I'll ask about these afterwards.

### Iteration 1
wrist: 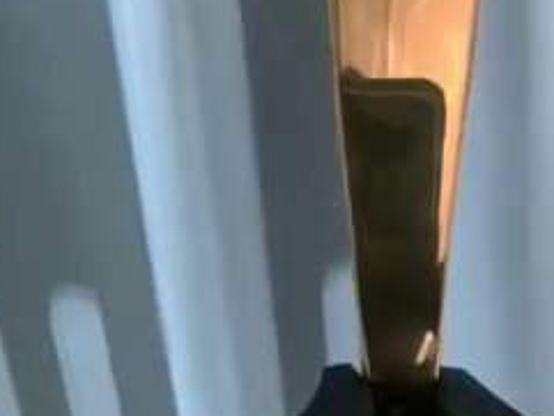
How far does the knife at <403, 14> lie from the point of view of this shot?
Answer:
Approx. 94 mm
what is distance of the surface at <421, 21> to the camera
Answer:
Approx. 94 mm

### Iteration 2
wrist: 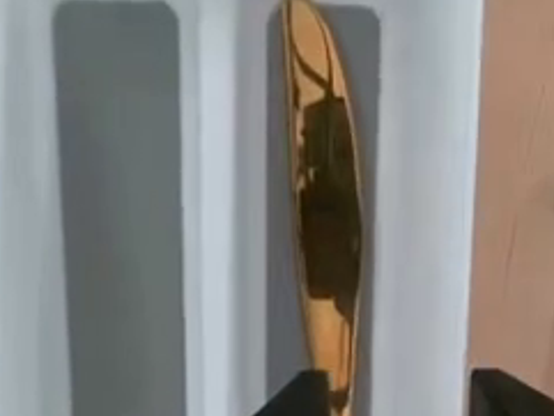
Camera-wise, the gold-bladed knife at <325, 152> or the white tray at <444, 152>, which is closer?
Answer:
The white tray
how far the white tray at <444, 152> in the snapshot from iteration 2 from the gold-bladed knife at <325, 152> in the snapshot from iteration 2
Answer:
Approx. 47 mm
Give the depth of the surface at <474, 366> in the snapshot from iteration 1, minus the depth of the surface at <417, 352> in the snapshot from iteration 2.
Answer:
-37 mm

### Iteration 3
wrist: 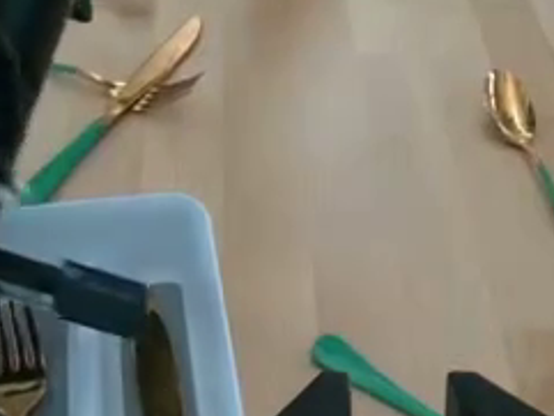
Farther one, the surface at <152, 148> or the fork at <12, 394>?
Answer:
The surface at <152, 148>

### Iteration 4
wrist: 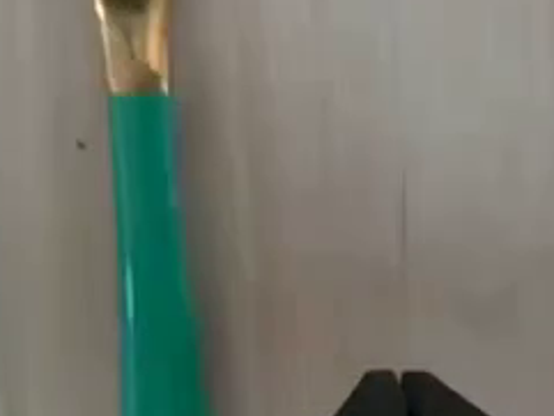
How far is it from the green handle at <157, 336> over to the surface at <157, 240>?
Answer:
Approx. 16 mm
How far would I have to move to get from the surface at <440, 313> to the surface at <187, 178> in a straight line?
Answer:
Approx. 49 mm

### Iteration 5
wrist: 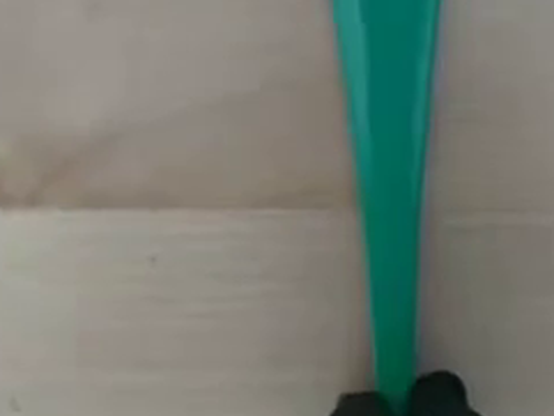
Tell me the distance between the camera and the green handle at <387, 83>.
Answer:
Approx. 91 mm
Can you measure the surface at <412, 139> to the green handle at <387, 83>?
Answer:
Approx. 7 mm
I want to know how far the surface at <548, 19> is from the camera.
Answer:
Approx. 90 mm
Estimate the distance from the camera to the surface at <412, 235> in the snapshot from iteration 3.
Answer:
Approx. 420 mm
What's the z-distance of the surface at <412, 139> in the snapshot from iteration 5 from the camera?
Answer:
Approx. 92 mm
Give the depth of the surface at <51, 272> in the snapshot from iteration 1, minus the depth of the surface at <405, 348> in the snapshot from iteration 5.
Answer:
65 mm
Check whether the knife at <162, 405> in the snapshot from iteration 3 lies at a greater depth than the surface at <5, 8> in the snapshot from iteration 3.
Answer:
Yep
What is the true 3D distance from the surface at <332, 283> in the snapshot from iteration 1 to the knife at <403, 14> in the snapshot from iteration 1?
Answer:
Approx. 78 mm
